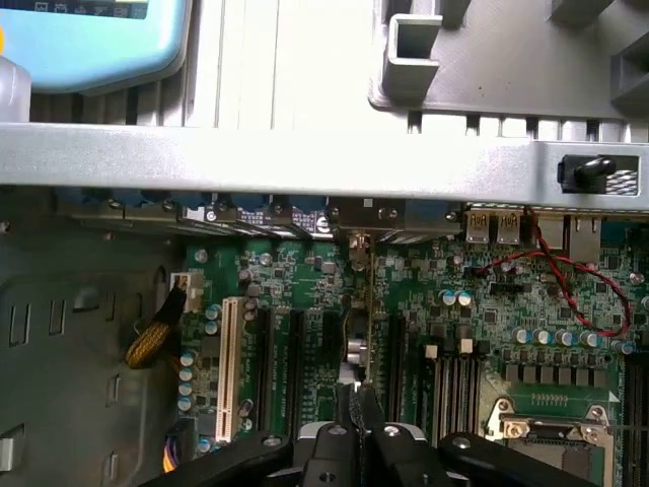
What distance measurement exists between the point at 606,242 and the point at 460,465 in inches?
8.38

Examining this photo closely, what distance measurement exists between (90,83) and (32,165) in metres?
0.18

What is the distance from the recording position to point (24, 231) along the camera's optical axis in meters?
0.14

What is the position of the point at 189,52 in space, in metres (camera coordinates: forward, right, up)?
(0.278, -0.095, 0.138)

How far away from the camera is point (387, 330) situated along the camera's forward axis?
250 mm

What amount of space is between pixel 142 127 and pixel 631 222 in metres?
0.26

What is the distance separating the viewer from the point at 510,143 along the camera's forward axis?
0.326 feet

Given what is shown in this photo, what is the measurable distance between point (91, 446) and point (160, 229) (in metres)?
0.10

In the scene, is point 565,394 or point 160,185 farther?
point 565,394

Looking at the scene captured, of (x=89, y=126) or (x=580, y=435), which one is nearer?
(x=89, y=126)

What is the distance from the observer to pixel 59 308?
0.16 meters

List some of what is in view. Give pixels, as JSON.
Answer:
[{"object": "gpu", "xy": [358, 340]}]

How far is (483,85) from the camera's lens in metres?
0.27

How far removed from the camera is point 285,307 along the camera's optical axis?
253mm

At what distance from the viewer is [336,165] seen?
0.333 ft

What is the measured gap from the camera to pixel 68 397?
0.16 m

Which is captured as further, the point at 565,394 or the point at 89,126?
the point at 565,394

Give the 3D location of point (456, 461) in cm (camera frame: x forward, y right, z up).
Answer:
(9.5, 3.2, -5.1)
